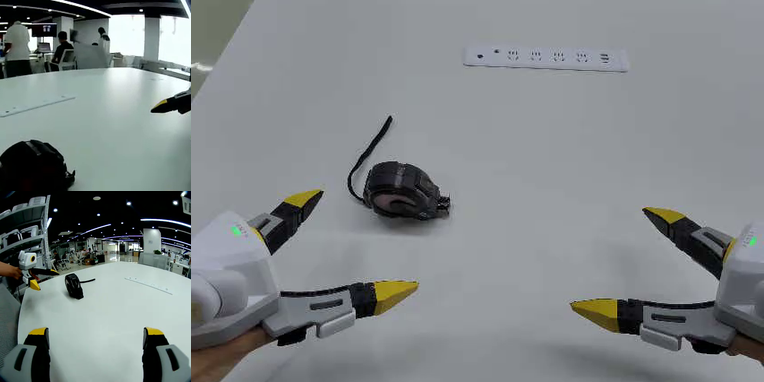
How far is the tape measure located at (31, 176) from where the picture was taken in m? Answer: 0.14 m
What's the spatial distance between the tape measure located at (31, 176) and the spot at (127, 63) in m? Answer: 6.14 m
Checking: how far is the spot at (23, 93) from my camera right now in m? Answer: 0.64 m
